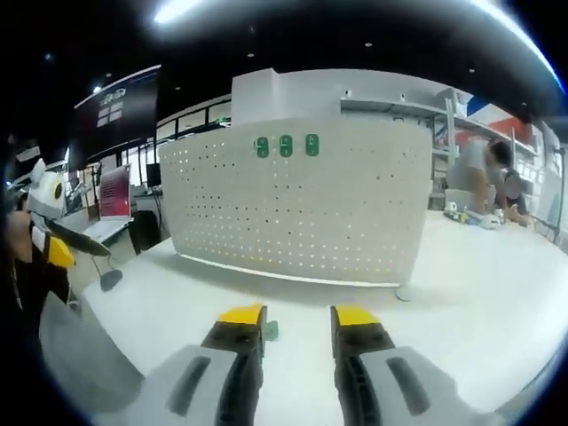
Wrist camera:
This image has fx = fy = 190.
Of the white pegboard plate seen at x=302, y=213 and the spot at pixel x=246, y=356, the more distant from the viewpoint is the white pegboard plate seen at x=302, y=213.
Between the spot at pixel x=321, y=82 and the spot at pixel x=312, y=127, the nearer to the camera turns out to be the spot at pixel x=312, y=127.
The spot at pixel x=358, y=82 is at a depth of 220.9 cm.
Between the spot at pixel x=211, y=139 and the spot at pixel x=255, y=69, the one more in the foreground is the spot at pixel x=211, y=139.
The spot at pixel x=285, y=360 appears at a camera distance of 23.5 cm.
The spot at pixel x=312, y=127 and the white pegboard plate seen at x=302, y=213 are 17.8 cm apart.
